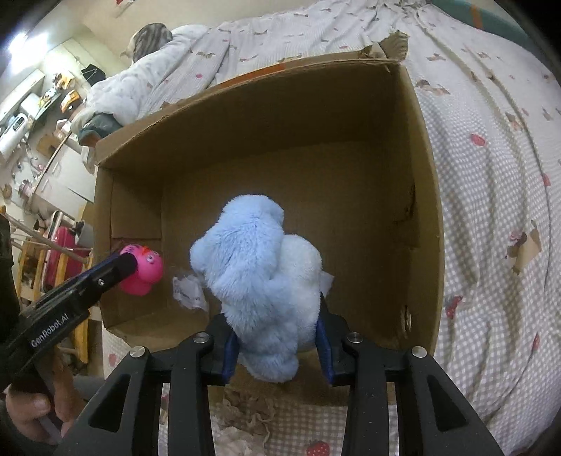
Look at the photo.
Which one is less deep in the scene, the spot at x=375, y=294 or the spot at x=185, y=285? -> the spot at x=375, y=294
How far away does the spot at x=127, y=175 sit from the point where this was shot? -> 20.1 centimetres
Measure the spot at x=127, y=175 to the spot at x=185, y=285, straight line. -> 15.1 centimetres
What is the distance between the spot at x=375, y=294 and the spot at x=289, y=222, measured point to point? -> 10.0 centimetres
